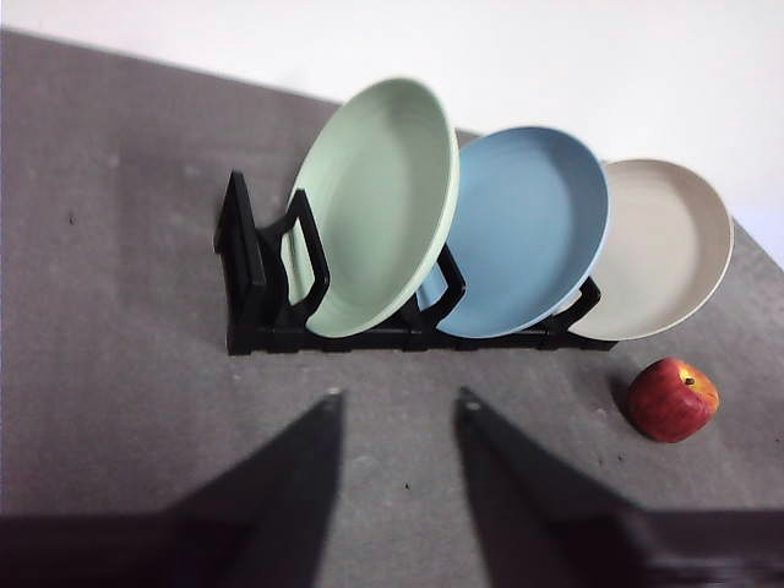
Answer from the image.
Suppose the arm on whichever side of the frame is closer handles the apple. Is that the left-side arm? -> no
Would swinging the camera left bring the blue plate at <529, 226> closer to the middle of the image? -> no
